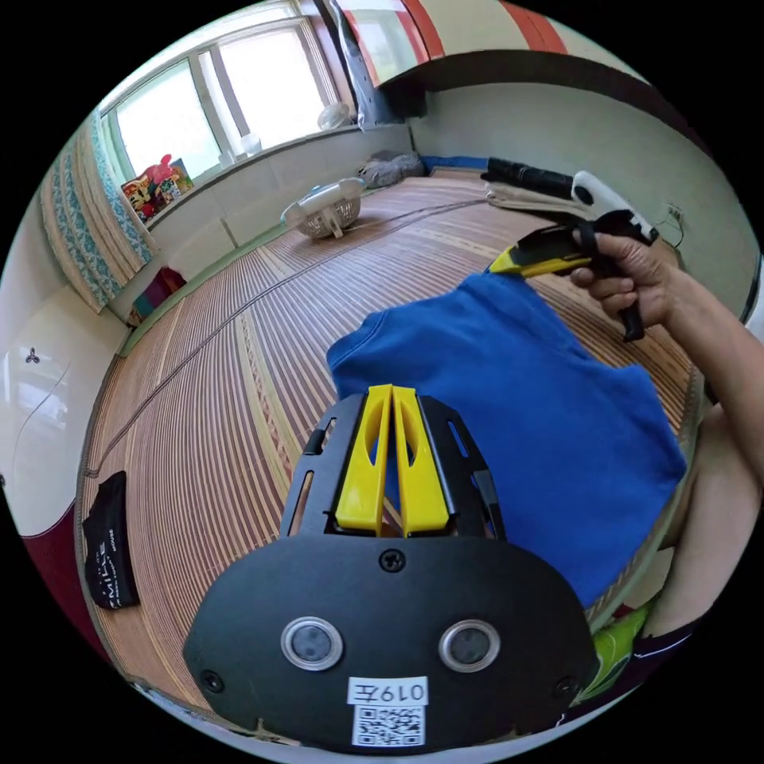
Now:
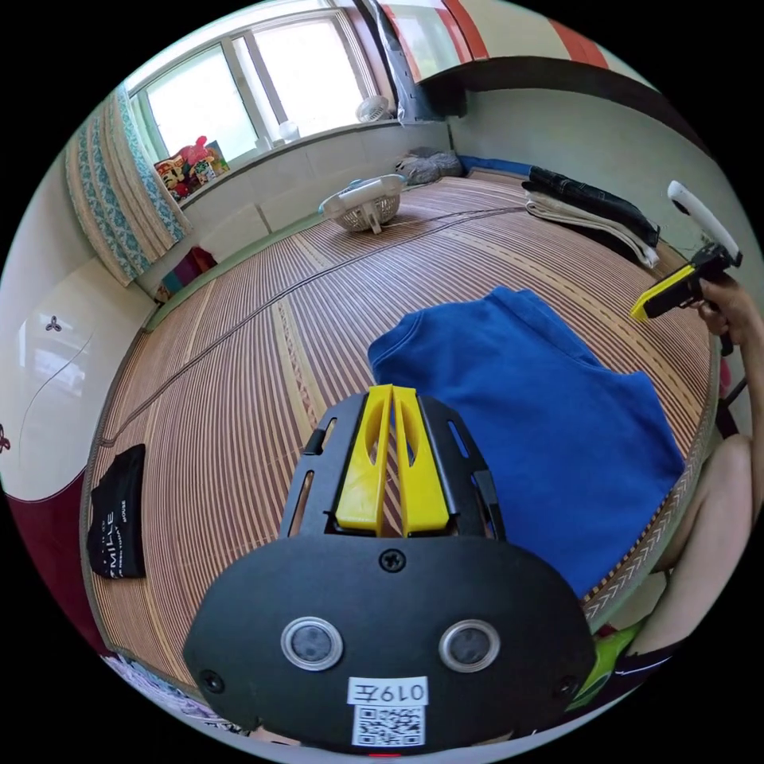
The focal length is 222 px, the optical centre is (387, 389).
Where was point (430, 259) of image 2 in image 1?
[391, 257]
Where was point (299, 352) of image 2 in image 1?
[260, 363]
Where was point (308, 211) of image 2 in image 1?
[272, 222]
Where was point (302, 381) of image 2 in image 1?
[262, 391]
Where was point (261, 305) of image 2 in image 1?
[225, 319]
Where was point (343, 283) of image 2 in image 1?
[303, 290]
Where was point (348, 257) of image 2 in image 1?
[309, 263]
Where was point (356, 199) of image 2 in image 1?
[316, 205]
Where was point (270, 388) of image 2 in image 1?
[233, 402]
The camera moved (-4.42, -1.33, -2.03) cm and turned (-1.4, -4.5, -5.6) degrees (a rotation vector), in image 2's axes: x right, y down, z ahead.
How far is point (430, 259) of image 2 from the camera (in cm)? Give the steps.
In image 1: (391, 257)
Lens distortion: too large to triangulate
Depth ≈ 70.7 cm
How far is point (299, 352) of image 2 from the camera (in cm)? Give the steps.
In image 1: (260, 363)
Lens distortion: too large to triangulate
Depth ≈ 56.7 cm
